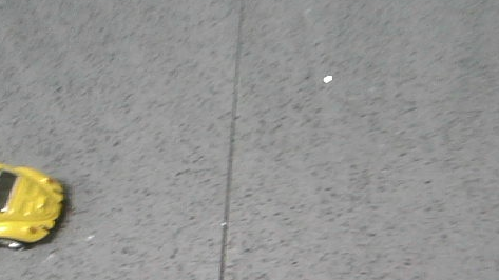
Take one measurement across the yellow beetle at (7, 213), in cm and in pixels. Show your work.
True size: about 4.5 cm
Edge pixels: (3, 245), (14, 167)
Size in pixels = sqrt((14 - 3)^2 + (245 - 167)^2) = 79 px
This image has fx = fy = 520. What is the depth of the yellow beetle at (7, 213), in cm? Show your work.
Depth = focal length * true size / size in pixels = 520 * 4.5 / 79 = 29.6 cm
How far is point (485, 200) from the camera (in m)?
0.301
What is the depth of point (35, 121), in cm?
35.7
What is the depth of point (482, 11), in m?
0.385
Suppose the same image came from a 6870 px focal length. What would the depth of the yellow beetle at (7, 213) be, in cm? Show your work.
Depth = focal length * true size / size in pixels = 6870 * 4.5 / 79 = 391.3 cm
